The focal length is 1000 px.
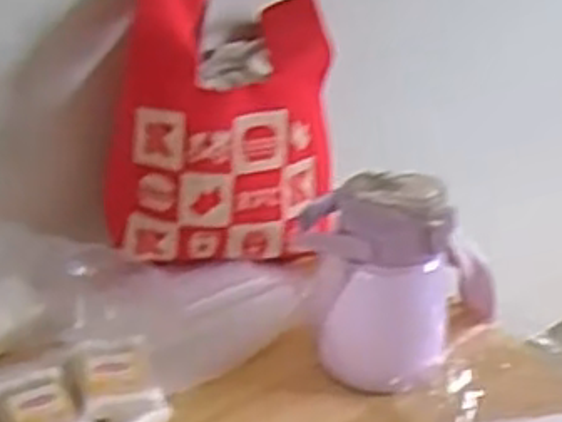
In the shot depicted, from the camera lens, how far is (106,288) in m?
0.869

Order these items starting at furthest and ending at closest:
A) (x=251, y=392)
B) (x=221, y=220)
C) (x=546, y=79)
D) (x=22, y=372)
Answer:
(x=546, y=79) → (x=221, y=220) → (x=251, y=392) → (x=22, y=372)

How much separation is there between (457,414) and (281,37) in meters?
0.393

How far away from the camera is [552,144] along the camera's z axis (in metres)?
2.091

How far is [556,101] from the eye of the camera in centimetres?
207.3

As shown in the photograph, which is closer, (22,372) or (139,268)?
(22,372)

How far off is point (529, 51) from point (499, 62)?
0.064 m

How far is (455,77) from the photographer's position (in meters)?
2.102

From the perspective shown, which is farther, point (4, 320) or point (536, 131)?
point (536, 131)

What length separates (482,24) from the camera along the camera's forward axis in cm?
207.9

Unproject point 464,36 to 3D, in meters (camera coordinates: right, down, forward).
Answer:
(0.380, -0.363, 2.092)

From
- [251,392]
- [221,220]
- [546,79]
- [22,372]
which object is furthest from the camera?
[546,79]

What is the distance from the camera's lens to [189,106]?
886 mm

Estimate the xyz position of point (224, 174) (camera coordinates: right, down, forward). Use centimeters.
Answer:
(-5.0, -3.2, 89.7)

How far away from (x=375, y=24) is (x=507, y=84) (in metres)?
0.302

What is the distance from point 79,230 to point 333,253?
0.924ft

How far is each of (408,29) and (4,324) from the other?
4.646 ft

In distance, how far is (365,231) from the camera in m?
0.771

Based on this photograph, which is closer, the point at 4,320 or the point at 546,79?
the point at 4,320

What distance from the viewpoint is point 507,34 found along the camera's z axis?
6.804ft

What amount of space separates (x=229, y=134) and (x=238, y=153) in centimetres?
1.9

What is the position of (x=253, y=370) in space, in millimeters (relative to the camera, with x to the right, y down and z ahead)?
(-23, 135, 839)

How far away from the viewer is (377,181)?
0.798 m
